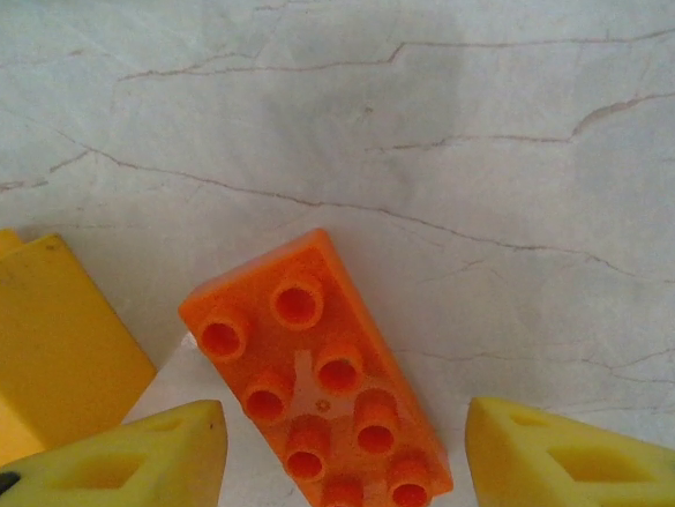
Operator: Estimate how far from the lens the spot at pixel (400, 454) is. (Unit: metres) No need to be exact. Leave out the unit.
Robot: 0.10
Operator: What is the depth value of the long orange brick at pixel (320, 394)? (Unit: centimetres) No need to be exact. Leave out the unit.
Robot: 9
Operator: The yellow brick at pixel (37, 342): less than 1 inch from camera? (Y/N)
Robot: N
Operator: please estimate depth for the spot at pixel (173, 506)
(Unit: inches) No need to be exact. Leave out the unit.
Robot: 3
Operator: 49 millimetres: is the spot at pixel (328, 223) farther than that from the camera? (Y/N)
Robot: Y
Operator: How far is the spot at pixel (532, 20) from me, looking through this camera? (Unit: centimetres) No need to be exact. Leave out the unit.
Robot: 7
